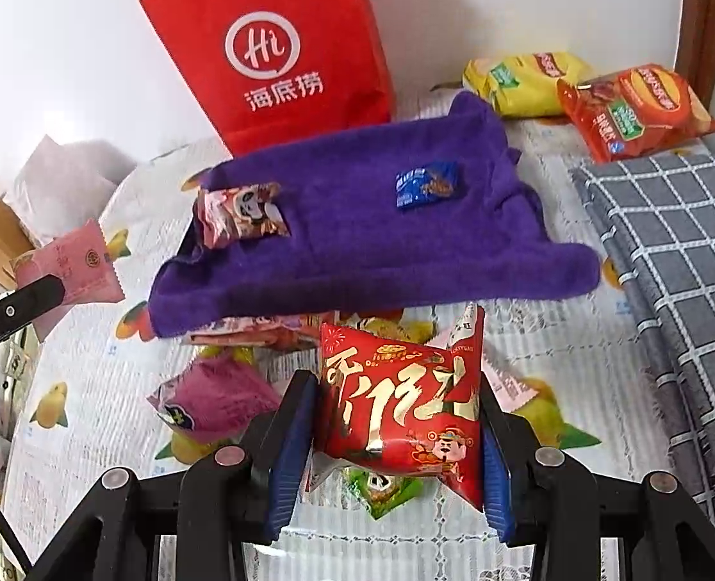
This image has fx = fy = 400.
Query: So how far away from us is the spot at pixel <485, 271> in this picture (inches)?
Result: Around 10.3in
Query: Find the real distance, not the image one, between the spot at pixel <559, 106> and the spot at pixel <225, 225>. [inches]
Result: Around 15.3in
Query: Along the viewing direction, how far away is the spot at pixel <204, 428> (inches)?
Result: Around 9.0in
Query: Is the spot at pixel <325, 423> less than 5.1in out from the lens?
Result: Yes
